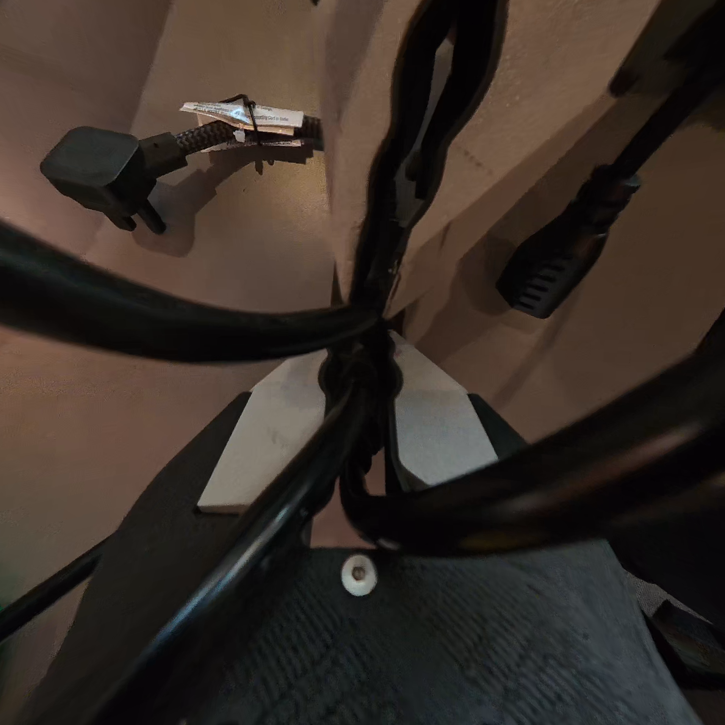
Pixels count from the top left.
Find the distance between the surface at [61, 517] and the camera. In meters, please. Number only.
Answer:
0.203
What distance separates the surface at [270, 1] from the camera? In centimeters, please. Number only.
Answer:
15.2
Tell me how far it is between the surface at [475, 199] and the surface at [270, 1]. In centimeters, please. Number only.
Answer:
18.2
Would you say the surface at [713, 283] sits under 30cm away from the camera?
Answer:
yes
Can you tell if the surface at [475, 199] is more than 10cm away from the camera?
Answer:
no
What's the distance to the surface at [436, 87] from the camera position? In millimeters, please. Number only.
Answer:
155
